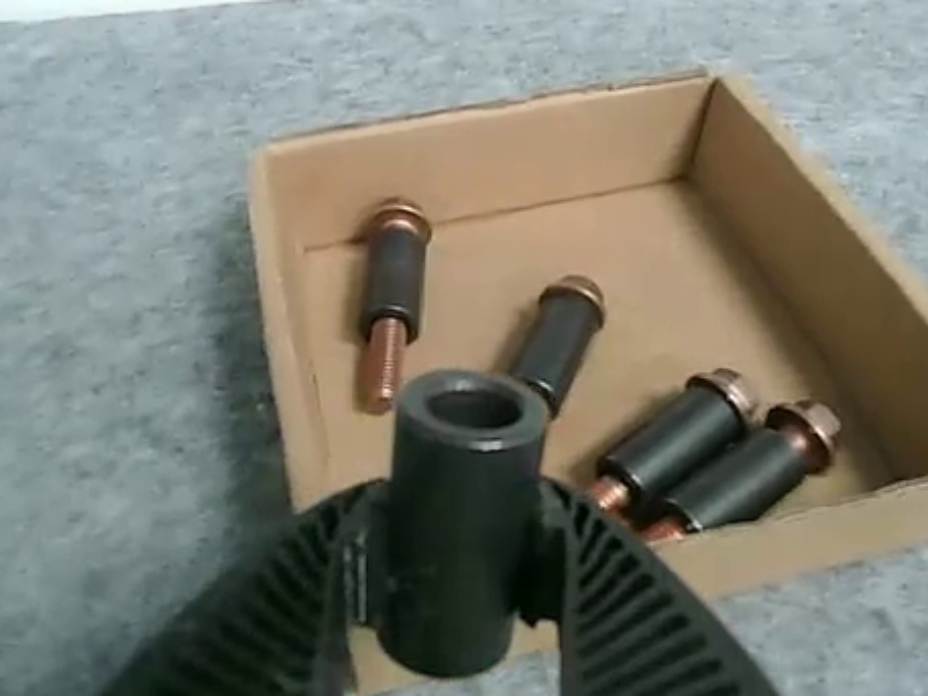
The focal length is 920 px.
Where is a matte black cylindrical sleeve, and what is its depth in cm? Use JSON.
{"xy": [462, 560], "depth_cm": 11.2}
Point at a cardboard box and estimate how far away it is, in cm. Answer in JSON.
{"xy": [666, 190], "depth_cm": 31.3}
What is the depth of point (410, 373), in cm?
25.6
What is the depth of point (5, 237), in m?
0.300
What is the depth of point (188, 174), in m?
0.324
